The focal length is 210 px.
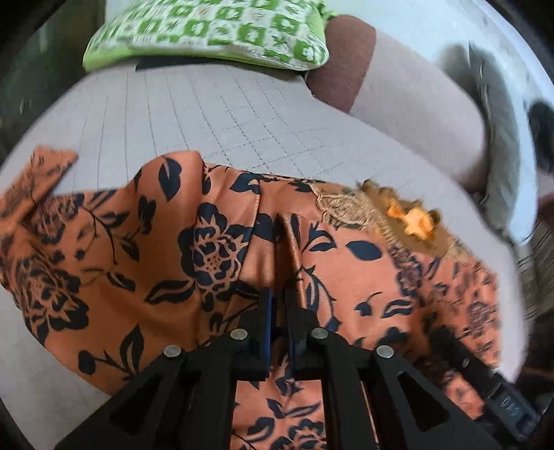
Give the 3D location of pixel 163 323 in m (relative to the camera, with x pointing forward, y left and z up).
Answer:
(0.113, 0.071, -0.054)

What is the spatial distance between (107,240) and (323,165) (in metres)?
0.237

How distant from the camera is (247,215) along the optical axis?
153 mm

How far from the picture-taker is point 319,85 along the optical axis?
1.118 ft

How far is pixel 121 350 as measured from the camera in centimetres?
9.9

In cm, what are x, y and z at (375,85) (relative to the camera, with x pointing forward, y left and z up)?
(30.2, -19.3, 29.7)

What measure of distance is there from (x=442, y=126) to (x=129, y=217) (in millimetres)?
566

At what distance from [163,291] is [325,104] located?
405mm

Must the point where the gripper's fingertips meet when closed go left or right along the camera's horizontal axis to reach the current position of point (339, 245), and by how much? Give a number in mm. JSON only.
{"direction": "right", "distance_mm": 52}

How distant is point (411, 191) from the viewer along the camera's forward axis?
28.3cm

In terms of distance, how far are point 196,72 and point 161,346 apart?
0.383 m

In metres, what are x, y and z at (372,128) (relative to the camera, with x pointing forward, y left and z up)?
(0.357, -0.195, 0.219)

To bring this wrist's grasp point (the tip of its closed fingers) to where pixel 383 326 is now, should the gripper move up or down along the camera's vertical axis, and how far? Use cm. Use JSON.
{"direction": "down", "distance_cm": 3.6}

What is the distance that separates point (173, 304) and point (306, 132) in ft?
0.853

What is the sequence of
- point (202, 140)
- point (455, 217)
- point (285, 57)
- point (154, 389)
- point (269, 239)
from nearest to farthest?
point (154, 389) → point (269, 239) → point (202, 140) → point (285, 57) → point (455, 217)

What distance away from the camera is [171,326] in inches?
4.49

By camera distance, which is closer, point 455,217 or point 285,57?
point 285,57

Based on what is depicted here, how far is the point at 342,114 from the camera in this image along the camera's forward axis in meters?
0.344

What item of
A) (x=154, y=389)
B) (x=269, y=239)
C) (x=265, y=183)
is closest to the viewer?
(x=154, y=389)

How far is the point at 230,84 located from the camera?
0.264 metres

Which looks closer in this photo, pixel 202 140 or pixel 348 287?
pixel 348 287

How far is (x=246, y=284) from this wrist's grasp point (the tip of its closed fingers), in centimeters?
2.1

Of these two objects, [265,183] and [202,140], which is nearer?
[265,183]

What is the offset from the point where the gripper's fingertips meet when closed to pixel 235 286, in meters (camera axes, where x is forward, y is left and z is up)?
(0.008, 0.027, 0.002)

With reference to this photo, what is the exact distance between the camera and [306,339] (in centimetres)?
7.8

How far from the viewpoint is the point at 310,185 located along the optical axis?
7.54 inches

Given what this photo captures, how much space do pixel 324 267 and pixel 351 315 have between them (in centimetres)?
4.3
